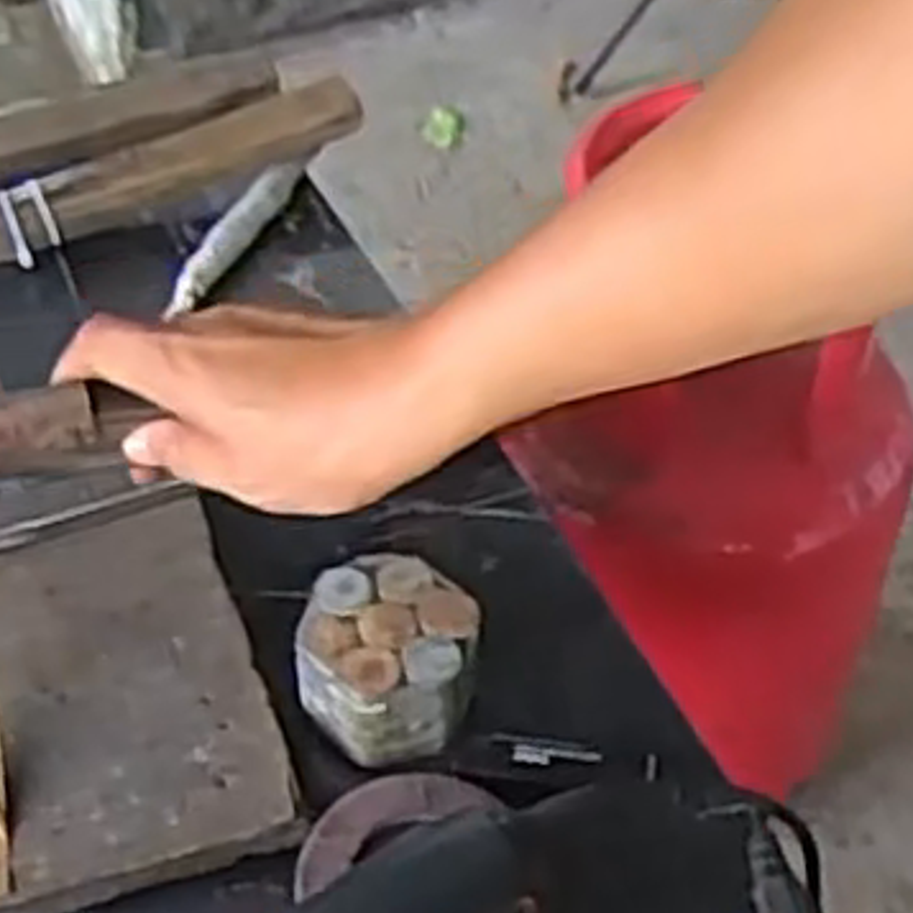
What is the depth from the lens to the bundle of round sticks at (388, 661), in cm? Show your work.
Edge pixels: (387, 552), (387, 769)
True span across the view ≈ 9.1 cm
Span in pixels = 769 - 552 = 217 px
Focal length ≈ 1590 px
Distance from the camera = focal length · true span / span in pixels = 1590 · 9.1 / 217 = 66.7 cm
